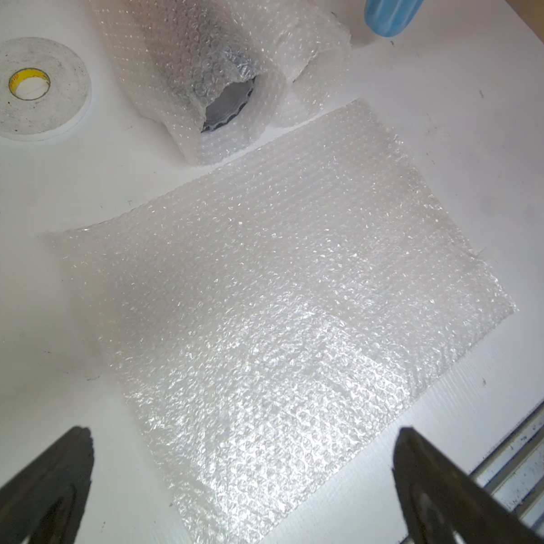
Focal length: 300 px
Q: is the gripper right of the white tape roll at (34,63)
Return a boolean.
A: true
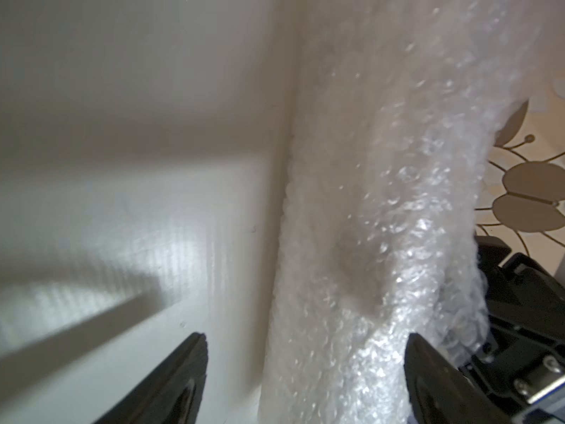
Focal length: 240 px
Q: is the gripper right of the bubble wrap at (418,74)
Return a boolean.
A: false
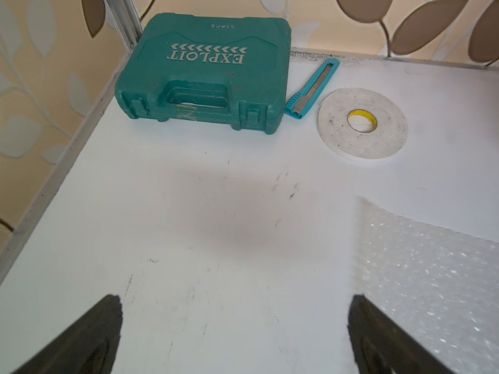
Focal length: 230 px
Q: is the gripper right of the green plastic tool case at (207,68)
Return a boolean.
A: true
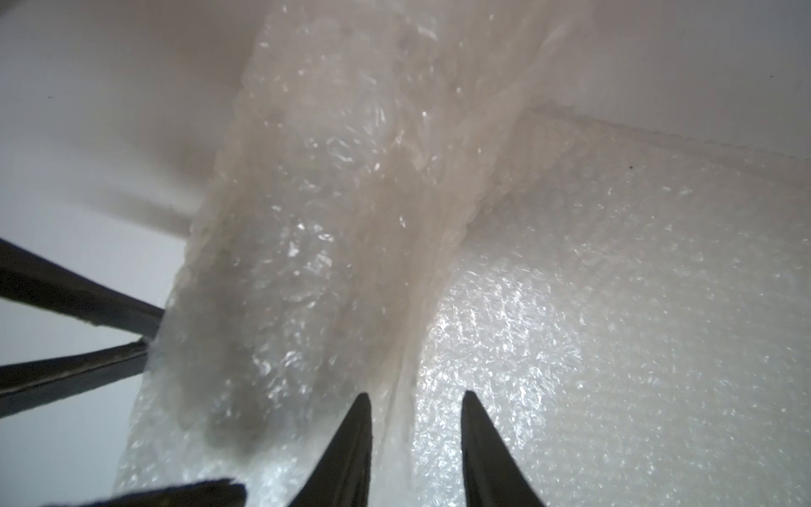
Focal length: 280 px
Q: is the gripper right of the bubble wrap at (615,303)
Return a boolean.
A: false
